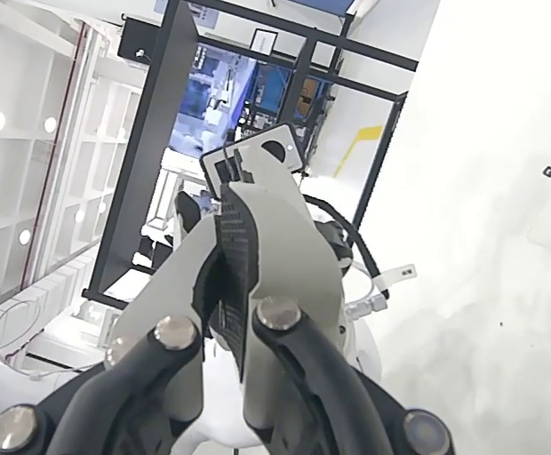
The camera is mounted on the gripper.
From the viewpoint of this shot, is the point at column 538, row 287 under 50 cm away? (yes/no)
Yes.
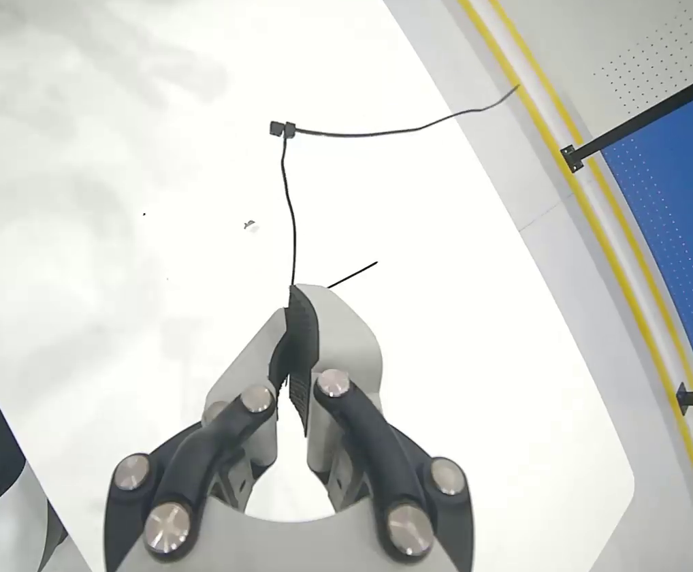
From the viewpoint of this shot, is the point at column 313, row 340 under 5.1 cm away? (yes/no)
No.
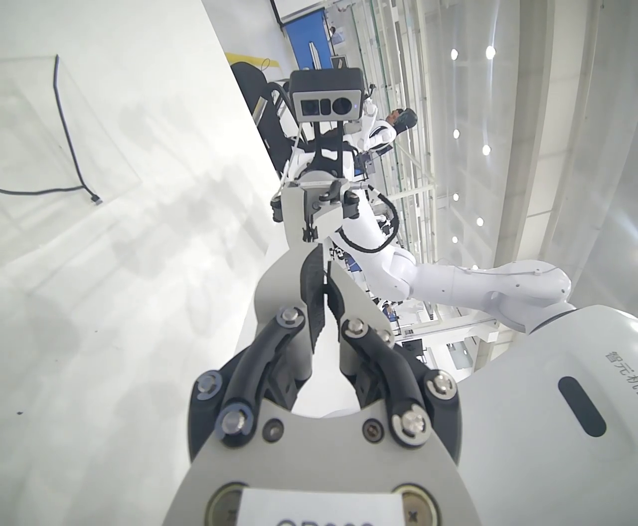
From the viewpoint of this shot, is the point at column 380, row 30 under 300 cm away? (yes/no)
No.
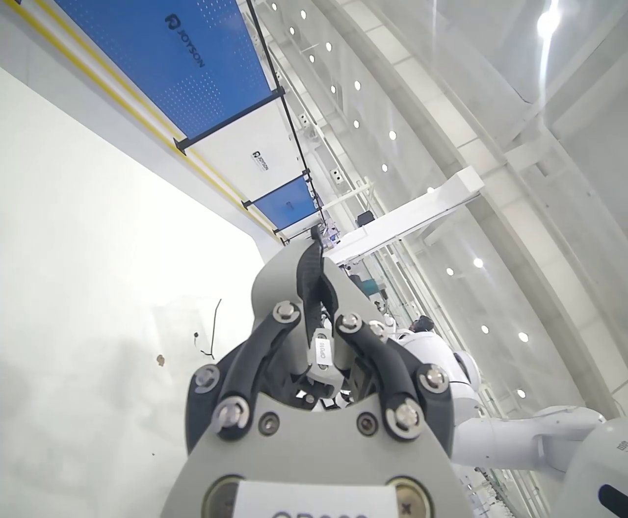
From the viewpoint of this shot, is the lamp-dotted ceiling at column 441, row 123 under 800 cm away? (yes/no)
Yes.
